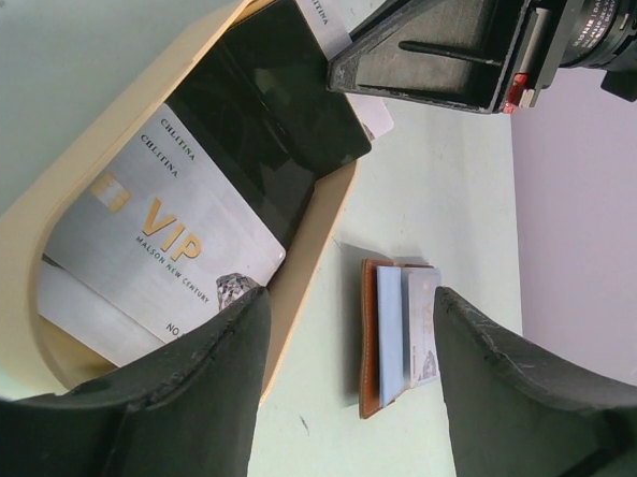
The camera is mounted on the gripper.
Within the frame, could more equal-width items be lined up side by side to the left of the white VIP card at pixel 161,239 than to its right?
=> no
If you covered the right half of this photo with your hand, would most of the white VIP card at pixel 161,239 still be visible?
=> yes
